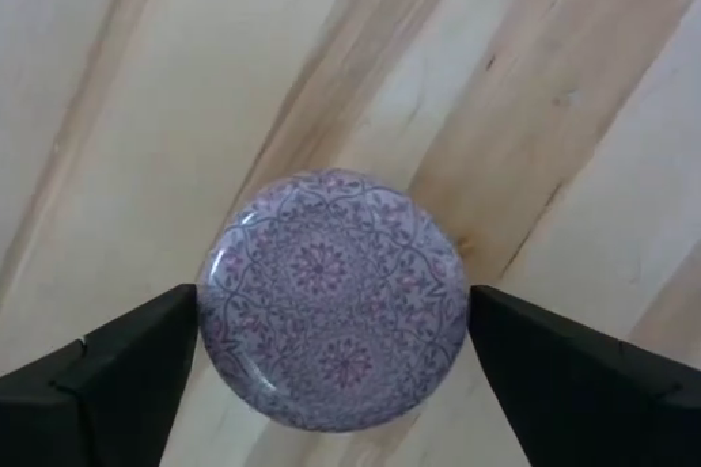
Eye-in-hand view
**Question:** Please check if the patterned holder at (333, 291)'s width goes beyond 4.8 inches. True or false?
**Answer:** False

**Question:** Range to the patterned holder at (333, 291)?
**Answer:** Around 93 millimeters

